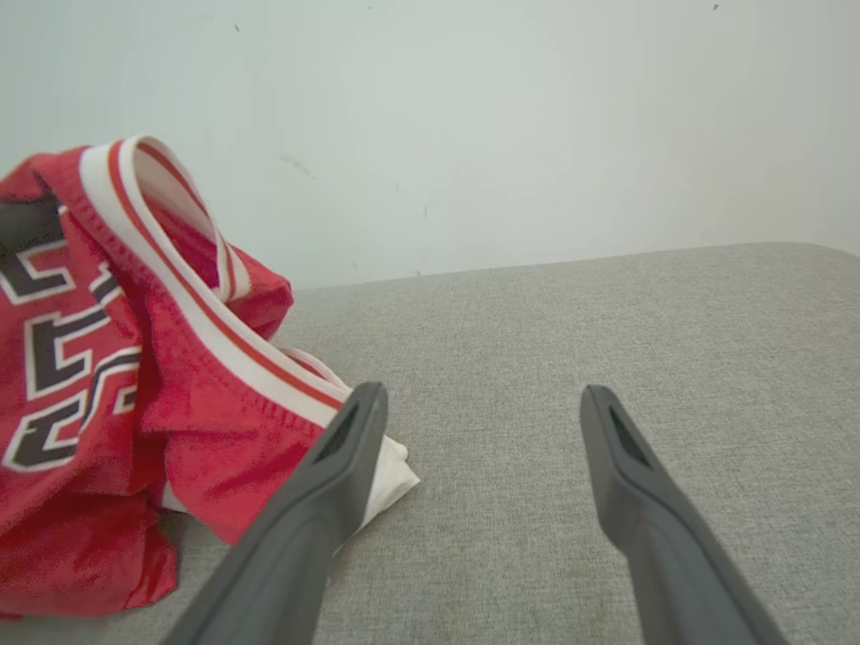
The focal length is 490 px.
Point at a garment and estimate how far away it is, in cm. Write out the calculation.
Pixel: (98, 396)
Edge pixels: (34, 157), (117, 611)
Apparent size = sqrt((117 - 34)**2 + (611 - 157)**2) = 462 px
True size ~ 16.3 cm
Distance from the camera = focal length * true size / apparent size = 490 * 16.3 / 462 = 17.3 cm
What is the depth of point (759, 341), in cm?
29.0
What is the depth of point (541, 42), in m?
0.569
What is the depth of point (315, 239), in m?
0.694
